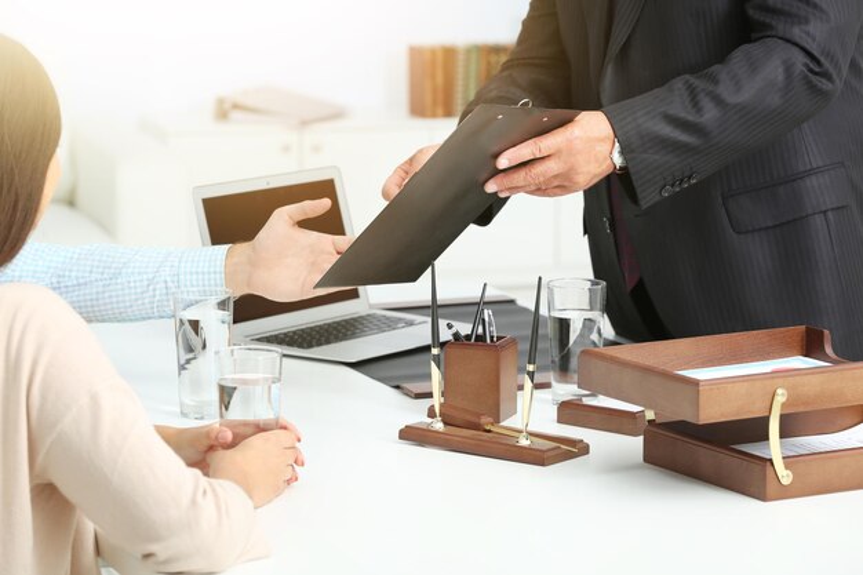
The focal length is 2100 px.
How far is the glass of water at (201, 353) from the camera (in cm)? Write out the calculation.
Opposite edges: (215, 290), (214, 420)
Actual size across the line of sight ≈ 14.5 cm
Size in the image = √((215 - 214)² + (420 - 290)²) = 130 px
Distance from the camera = focal length · actual size / size in the image = 2100 · 14.5 / 130 = 234.2 cm
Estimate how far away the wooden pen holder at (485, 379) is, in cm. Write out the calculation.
Opposite edges: (501, 337), (501, 422)
Actual size across the line of sight ≈ 9.3 cm
Size in the image = 422 - 337 = 85 px
Distance from the camera = focal length · actual size / size in the image = 2100 · 9.3 / 85 = 229.8 cm
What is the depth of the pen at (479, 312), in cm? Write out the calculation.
Opposite edges: (487, 282), (472, 341)
Actual size across the line of sight ≈ 6.8 cm
Size in the image = √((487 - 472)² + (341 - 282)²) = 61 px
Distance from the camera = focal length · actual size / size in the image = 2100 · 6.8 / 61 = 234.1 cm
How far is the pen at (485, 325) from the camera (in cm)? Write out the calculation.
Opposite edges: (483, 308), (486, 342)
Actual size across the line of sight ≈ 3.8 cm
Size in the image = √((486 - 483)² + (342 - 308)²) = 34 px
Distance from the camera = focal length · actual size / size in the image = 2100 · 3.8 / 34 = 234.7 cm
